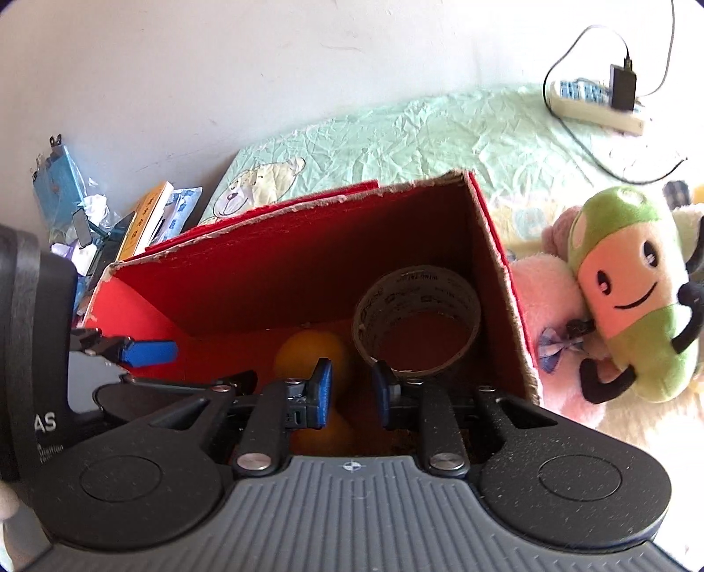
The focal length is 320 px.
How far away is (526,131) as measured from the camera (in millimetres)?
370

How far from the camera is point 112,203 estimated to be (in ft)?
2.239

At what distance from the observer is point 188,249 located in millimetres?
211

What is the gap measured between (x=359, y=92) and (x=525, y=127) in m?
0.283

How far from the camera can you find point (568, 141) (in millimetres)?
336

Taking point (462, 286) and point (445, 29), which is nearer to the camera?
point (462, 286)

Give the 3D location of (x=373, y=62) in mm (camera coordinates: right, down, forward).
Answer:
(35, -366, 450)

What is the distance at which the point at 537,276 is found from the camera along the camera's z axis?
0.562ft

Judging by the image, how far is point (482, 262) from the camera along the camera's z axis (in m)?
0.159

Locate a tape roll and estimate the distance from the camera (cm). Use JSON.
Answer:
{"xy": [416, 319], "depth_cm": 26.1}

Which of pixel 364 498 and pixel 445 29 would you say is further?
pixel 445 29

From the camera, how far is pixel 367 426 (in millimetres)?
215

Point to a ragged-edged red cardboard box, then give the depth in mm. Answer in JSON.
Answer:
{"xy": [282, 269], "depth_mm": 229}

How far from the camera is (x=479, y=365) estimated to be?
0.195 meters

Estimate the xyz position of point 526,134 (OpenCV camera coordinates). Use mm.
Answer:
(236, -205, 367)

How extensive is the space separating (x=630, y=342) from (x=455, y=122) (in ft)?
1.322

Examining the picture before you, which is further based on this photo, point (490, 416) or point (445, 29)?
point (445, 29)

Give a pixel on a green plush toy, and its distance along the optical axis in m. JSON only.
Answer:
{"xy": [629, 299], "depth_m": 0.124}

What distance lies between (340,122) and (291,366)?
45.8cm

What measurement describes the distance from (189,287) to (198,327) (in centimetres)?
7.3
